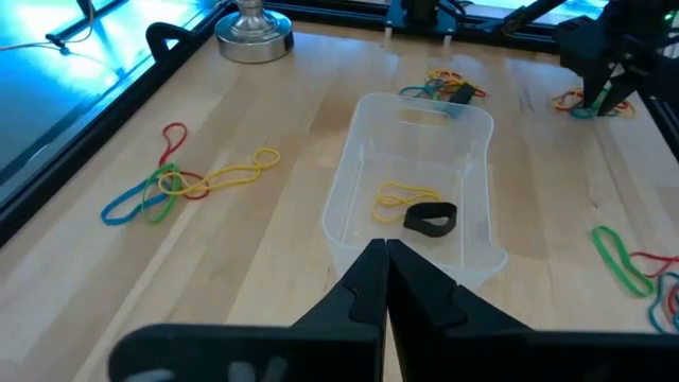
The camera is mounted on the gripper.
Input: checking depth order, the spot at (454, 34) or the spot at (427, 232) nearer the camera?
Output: The spot at (427, 232).
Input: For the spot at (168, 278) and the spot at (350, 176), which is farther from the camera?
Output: The spot at (350, 176).
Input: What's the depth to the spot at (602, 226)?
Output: 36.5 cm.
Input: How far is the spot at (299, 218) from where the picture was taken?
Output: 36.2 cm.
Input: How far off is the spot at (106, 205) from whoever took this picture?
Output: 36.5 cm.
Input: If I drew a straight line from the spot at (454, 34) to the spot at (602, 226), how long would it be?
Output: 41.7 cm.
